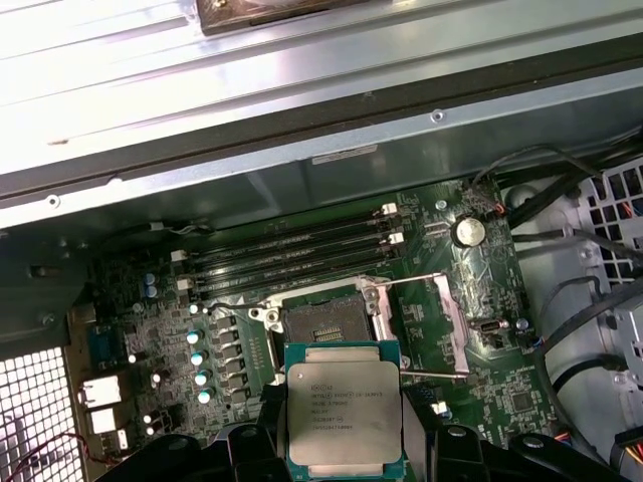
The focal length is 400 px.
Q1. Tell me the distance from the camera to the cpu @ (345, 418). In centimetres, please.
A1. 14.4 centimeters.

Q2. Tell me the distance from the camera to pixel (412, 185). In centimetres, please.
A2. 27.6 centimeters.

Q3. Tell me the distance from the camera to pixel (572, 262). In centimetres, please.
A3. 29.3 centimeters.

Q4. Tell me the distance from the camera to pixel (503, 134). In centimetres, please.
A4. 17.3 centimeters.

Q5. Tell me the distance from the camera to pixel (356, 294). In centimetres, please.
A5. 27.7 centimeters.

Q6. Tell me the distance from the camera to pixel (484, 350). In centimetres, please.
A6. 27.6 centimeters.

